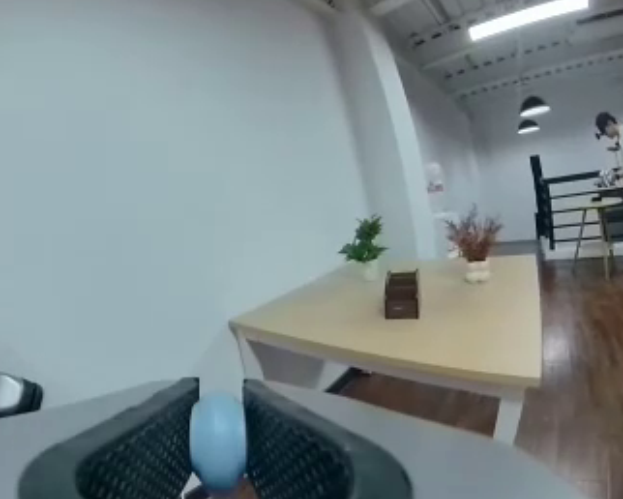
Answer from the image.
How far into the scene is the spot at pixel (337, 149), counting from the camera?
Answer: 175.3 cm
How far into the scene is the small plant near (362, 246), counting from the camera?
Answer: 132.3 cm
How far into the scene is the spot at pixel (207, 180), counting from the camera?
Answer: 102.1 cm
